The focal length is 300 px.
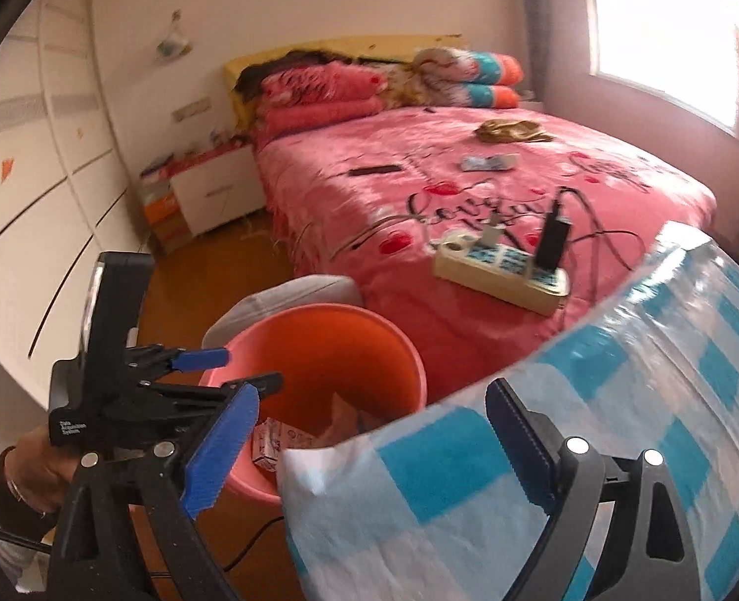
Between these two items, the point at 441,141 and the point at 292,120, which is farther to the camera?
the point at 292,120

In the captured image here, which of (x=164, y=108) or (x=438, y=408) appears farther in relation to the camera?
(x=164, y=108)

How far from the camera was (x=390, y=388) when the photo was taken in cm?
32.5

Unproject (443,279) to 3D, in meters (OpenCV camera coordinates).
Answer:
(0.090, -0.025, 0.363)

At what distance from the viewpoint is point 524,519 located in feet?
0.32

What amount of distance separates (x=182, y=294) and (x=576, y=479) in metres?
1.51

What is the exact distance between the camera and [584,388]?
0.454ft

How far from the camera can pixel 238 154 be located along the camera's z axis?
140.0 centimetres

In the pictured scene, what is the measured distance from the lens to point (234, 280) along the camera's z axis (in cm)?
124.0

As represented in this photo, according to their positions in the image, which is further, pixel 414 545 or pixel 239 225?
pixel 239 225

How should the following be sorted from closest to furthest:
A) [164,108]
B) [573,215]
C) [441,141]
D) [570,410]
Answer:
1. [570,410]
2. [573,215]
3. [441,141]
4. [164,108]

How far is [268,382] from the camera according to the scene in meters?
0.20

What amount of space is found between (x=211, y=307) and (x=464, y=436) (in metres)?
1.22

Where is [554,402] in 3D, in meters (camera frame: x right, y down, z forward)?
(0.100, 0.055, 0.137)

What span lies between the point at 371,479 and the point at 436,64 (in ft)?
6.78

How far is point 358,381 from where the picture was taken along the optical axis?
0.36m

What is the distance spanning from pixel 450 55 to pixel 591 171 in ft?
4.24

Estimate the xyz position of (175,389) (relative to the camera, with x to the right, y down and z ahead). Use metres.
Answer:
(-0.115, 0.052, 0.148)

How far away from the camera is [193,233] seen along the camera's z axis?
153.9 cm

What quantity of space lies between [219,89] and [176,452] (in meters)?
2.12

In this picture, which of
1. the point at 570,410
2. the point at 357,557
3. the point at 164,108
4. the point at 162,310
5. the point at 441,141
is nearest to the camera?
the point at 357,557

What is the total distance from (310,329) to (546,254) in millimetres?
297

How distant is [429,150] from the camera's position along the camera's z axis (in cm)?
83.7
